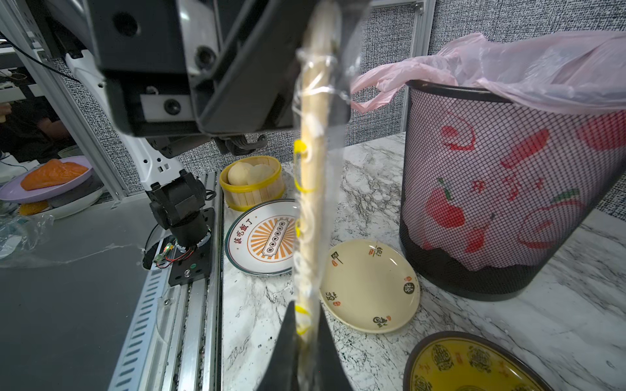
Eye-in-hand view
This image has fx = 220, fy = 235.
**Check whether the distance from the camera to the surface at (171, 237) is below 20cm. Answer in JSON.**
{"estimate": false}

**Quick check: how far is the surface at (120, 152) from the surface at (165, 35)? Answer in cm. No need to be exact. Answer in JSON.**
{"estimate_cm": 74}

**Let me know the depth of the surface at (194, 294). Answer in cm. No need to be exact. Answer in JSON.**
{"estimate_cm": 38}

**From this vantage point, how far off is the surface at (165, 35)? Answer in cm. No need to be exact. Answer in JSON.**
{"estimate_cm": 7}

